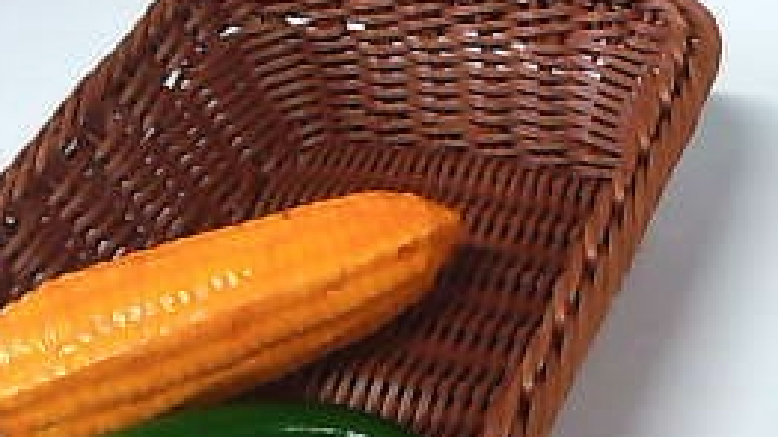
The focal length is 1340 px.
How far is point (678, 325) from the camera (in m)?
0.404
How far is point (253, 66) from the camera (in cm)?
45.8
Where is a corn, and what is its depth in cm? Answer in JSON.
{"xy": [114, 343], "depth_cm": 34.6}
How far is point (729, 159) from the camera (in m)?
0.452
